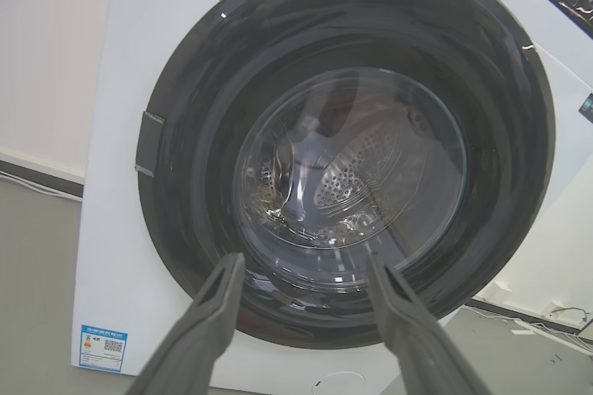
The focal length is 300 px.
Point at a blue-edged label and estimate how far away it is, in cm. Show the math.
Location: (101, 352)
Opposite edges: (80, 345), (124, 352)
Size in the image = √((124 - 80)² + (352 - 345)²) = 45 px
Physical size ≈ 6.6 cm
Depth = focal length × physical size / size in the image = 300 × 6.6 / 45 = 44.0 cm
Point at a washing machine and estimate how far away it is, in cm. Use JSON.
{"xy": [325, 132], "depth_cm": 36.4}
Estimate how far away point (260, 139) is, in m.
0.346
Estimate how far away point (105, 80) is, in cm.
29.2
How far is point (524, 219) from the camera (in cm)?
38.3
